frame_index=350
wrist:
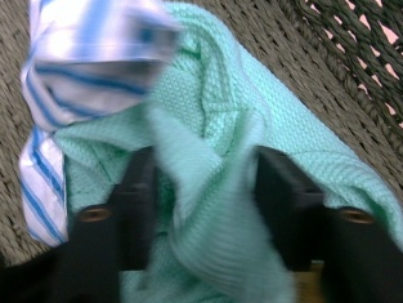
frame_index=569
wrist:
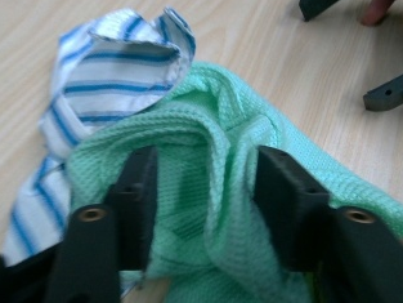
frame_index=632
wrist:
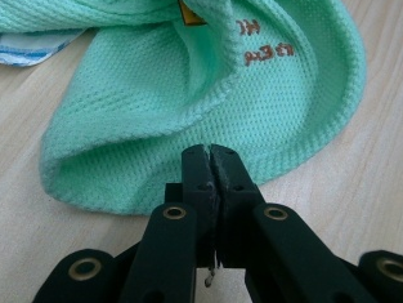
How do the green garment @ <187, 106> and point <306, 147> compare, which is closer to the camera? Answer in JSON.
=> {"result": "green garment @ <187, 106>"}
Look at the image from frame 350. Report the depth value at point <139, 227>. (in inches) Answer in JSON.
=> {"result_in": 2.8}
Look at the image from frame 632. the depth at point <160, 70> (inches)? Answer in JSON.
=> {"result_in": 4.2}
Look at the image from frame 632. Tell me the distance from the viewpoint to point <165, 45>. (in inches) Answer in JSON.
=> {"result_in": 4.4}
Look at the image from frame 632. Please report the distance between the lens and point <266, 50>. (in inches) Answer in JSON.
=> {"result_in": 5.4}
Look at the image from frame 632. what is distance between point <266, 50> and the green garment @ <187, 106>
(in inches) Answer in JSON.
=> {"result_in": 2.4}
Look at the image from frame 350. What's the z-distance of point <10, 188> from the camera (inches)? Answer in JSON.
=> {"result_in": 5.2}
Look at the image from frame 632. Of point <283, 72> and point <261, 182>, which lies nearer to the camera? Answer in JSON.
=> {"result": "point <261, 182>"}
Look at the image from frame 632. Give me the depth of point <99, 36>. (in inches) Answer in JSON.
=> {"result_in": 4.4}
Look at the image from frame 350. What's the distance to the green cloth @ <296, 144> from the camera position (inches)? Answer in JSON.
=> {"result_in": 4.7}
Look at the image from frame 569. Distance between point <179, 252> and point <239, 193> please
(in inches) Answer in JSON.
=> {"result_in": 1.2}
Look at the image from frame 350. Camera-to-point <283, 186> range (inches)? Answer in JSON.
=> {"result_in": 3.1}
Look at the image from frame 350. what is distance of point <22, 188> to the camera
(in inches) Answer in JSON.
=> {"result_in": 4.1}
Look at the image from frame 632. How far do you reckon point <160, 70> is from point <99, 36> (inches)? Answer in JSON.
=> {"result_in": 1.2}
